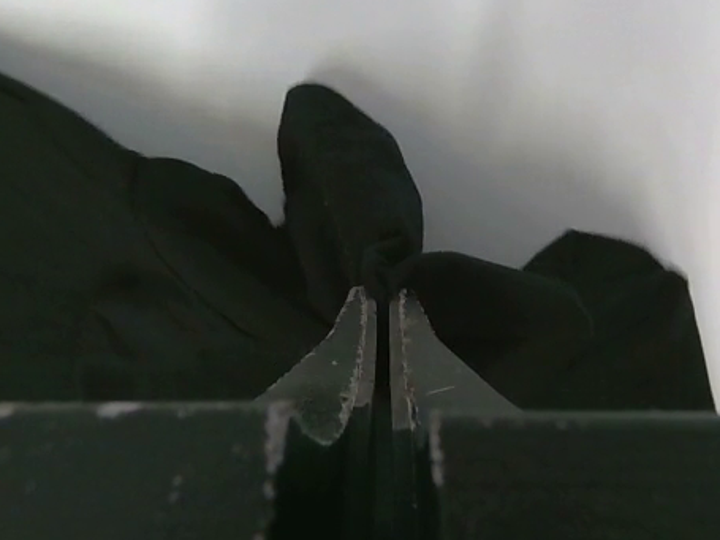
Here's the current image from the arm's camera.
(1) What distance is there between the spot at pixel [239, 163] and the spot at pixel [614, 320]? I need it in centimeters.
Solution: Close to 17.2 cm.
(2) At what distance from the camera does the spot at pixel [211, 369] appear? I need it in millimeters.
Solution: Estimated at 279 mm.
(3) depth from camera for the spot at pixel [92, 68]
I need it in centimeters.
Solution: The camera is 27.1 cm from the spot at pixel [92, 68].
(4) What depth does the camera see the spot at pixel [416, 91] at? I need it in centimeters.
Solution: 25.1 cm from the camera.
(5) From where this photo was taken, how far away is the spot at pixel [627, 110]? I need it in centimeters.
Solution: Estimated at 24.0 cm.
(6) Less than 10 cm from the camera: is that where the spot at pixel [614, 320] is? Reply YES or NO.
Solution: NO.
